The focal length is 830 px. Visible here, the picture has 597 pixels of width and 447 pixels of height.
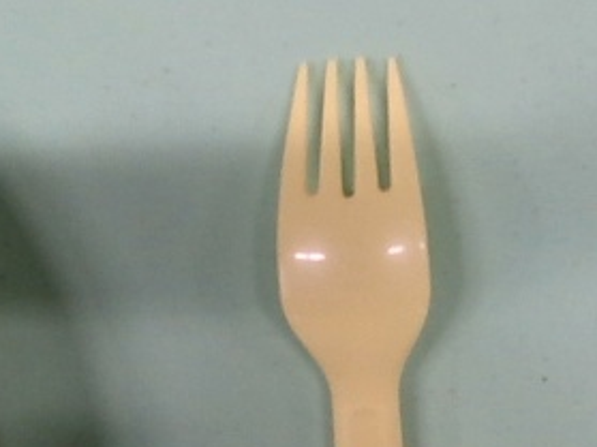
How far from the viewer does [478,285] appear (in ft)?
0.477

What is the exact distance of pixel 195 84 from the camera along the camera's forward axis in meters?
0.152

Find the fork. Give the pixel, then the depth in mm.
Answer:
[354, 315], 141 mm

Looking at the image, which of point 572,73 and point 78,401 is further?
point 78,401

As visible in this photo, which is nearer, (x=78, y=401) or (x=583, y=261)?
(x=583, y=261)

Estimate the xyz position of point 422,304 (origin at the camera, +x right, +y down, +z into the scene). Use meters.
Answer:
(0.021, 0.014, 0.139)

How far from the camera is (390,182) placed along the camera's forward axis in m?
0.146

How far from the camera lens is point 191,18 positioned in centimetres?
15.1

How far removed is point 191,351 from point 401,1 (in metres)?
0.073

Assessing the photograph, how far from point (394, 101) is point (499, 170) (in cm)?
2.2

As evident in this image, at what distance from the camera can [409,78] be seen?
144 millimetres

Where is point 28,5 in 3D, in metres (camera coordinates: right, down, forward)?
(-0.046, -0.038, 0.156)

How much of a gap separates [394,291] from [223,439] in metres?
0.045

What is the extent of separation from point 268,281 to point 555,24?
6.8 centimetres

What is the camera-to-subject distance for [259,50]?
14.9 cm

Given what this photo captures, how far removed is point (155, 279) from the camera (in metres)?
0.156

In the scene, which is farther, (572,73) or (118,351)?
(118,351)

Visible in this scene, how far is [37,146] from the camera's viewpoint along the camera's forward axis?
0.158 metres
